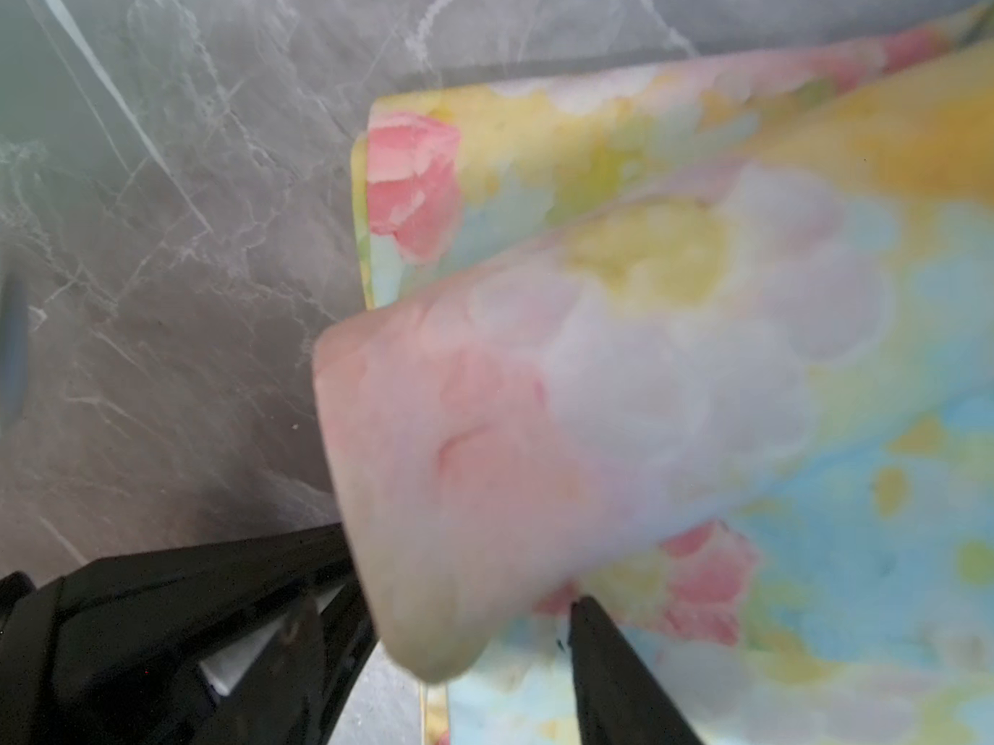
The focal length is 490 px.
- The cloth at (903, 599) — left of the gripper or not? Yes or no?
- no
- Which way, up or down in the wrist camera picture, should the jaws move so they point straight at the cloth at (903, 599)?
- up
